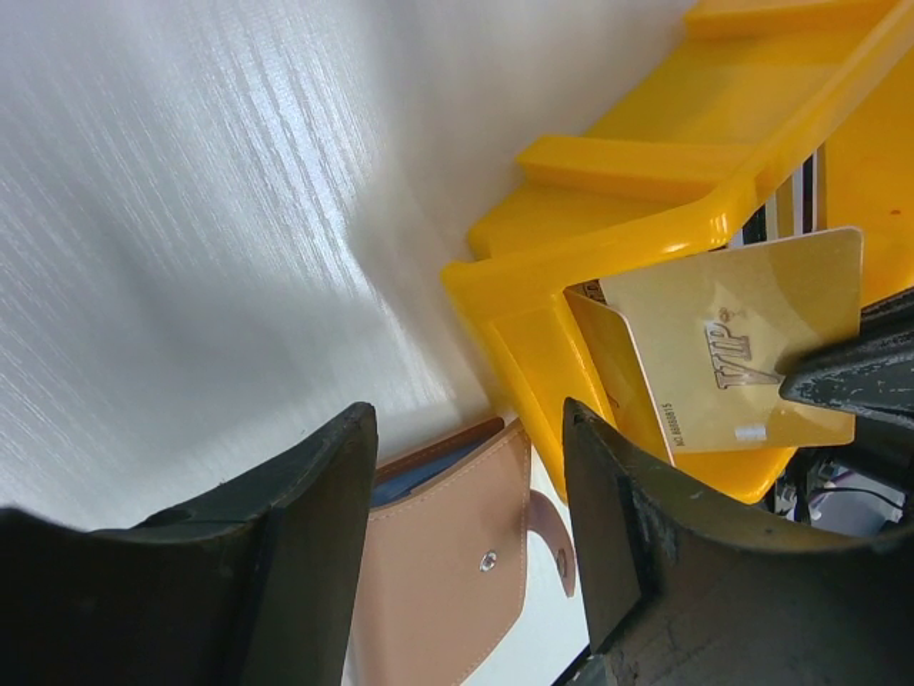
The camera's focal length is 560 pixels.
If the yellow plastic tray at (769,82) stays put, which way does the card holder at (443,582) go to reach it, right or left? Right
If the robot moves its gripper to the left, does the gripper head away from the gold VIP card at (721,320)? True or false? True
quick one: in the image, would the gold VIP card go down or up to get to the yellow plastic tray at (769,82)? Up
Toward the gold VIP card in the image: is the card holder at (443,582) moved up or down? Up
